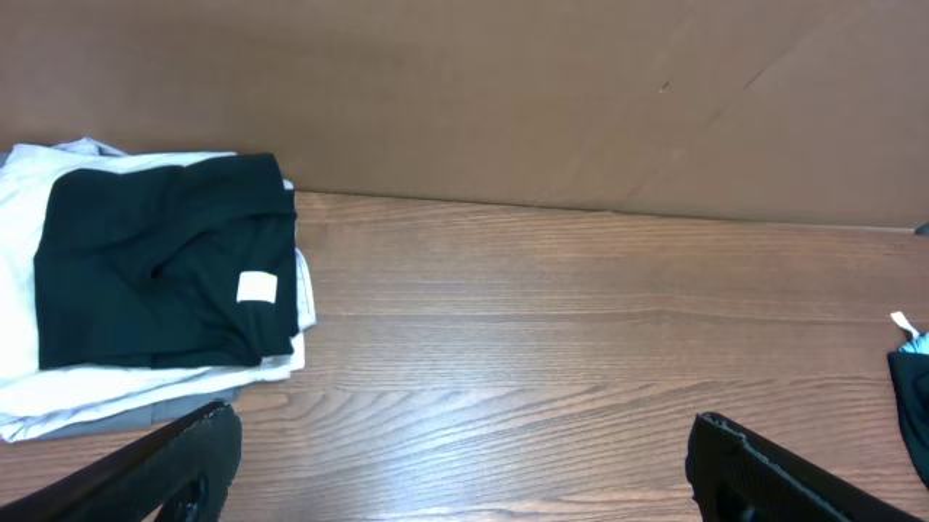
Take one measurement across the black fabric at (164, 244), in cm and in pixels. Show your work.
Actual size ≈ 18.3 cm
Edge pixels: (162, 168), (169, 368)
Size in pixels = sqrt((169 - 162)^2 + (368 - 168)^2) = 200 px
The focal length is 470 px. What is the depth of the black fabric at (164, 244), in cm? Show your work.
Depth = focal length * actual size / size in pixels = 470 * 18.3 / 200 = 43.0 cm
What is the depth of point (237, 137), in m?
0.494
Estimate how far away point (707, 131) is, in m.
0.555
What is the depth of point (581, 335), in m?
0.613
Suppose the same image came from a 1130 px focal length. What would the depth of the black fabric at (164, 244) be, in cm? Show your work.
Depth = focal length * actual size / size in pixels = 1130 * 18.3 / 200 = 103.4 cm
